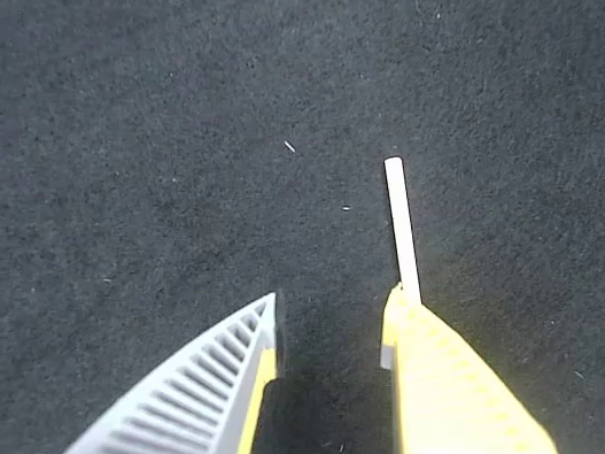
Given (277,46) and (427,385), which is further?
(277,46)

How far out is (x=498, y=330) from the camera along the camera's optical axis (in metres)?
0.188

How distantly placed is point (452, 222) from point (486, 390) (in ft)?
0.316

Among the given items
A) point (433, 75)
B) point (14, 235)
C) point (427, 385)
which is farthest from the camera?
point (433, 75)

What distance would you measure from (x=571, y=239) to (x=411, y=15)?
0.334 ft

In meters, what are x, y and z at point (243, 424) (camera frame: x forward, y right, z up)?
(0.099, -0.011, -0.038)

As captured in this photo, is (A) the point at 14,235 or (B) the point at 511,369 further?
(B) the point at 511,369

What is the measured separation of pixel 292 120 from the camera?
17.2cm

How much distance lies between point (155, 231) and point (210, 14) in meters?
0.071

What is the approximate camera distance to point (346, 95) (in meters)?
0.177

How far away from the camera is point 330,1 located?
0.580ft

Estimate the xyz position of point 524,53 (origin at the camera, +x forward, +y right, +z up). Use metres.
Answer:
(0.195, 0.083, 0.065)

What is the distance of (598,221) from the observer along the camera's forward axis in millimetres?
200

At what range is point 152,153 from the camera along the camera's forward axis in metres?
0.162

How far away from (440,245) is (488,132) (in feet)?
0.149

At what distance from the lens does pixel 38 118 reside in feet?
0.508

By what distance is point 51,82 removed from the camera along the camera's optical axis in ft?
0.512

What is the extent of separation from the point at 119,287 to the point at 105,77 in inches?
2.51

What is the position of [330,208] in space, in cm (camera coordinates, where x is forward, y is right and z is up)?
(17.4, 0.9, 0.6)

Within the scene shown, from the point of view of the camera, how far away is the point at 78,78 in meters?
0.158

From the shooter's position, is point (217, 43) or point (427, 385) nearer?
point (427, 385)

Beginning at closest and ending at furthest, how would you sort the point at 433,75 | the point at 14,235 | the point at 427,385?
1. the point at 427,385
2. the point at 14,235
3. the point at 433,75

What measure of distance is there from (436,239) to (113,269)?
108mm
